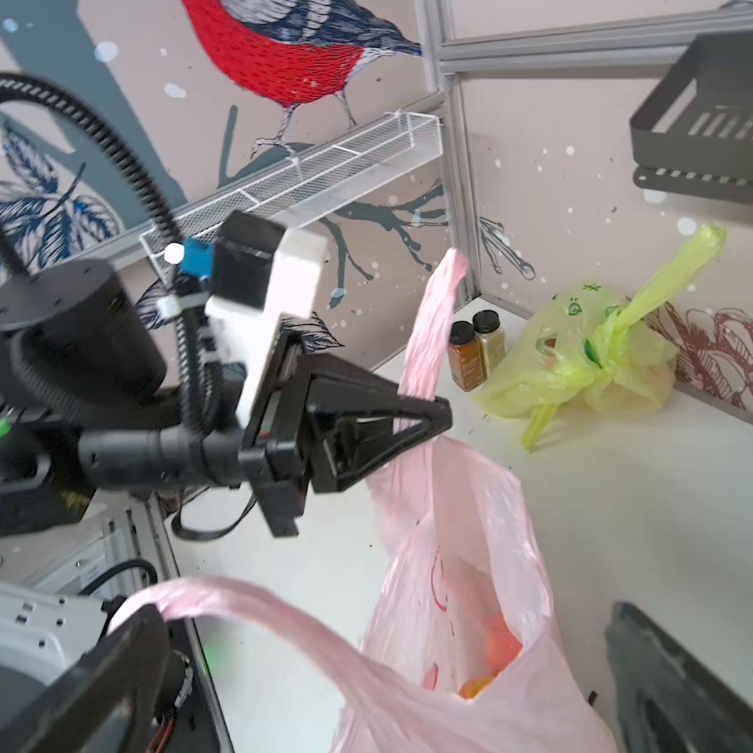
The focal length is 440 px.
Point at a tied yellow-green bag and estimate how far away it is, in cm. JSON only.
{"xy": [588, 349], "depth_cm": 50.1}
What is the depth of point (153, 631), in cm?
9.3
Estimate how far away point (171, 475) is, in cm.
24.3
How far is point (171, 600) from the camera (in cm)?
13.8
